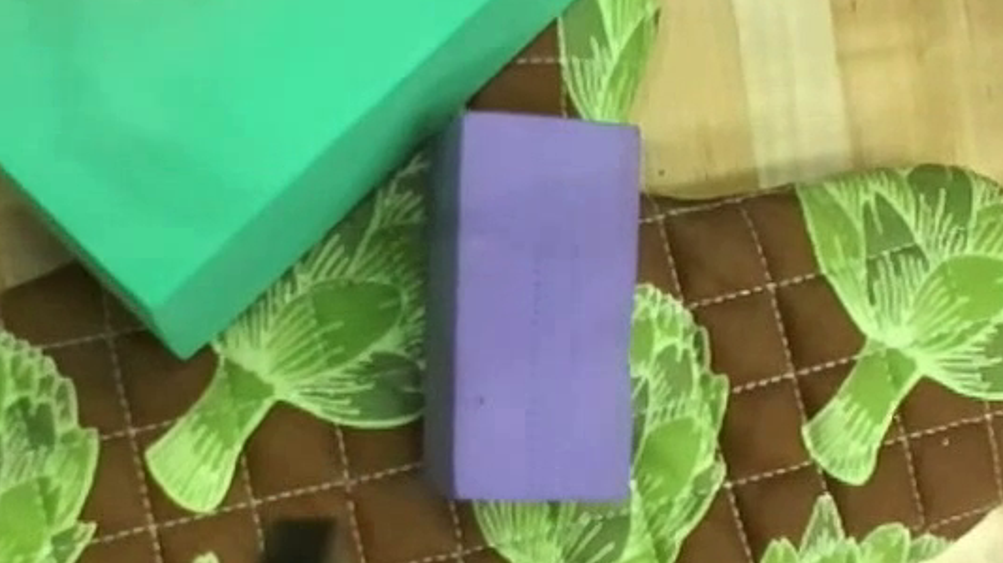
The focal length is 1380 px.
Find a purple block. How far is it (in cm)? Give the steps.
Pixel: (535, 176)
Edge pixels: (526, 501), (537, 116)
Size in the image = √((537 - 526)² + (501 - 116)²) = 385 px
Actual size ≈ 7.7 cm
Depth = focal length · actual size / size in the image = 1380 · 7.7 / 385 = 27.6 cm
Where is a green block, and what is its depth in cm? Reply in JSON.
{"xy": [192, 115], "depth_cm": 26.6}
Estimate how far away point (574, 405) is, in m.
0.278
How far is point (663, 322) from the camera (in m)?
0.319
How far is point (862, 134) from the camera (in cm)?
35.6
